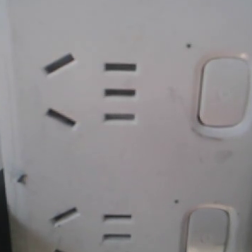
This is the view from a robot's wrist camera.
[request] For alignment with the switches at 224,94, what lateral step should the arm take? Give it in centimeters.
[reply] 1.9 to the right
[request] Tell me the distance from the viewpoint to the switches at 224,94. Give it in centimeters. Number only.
[reply] 7.7
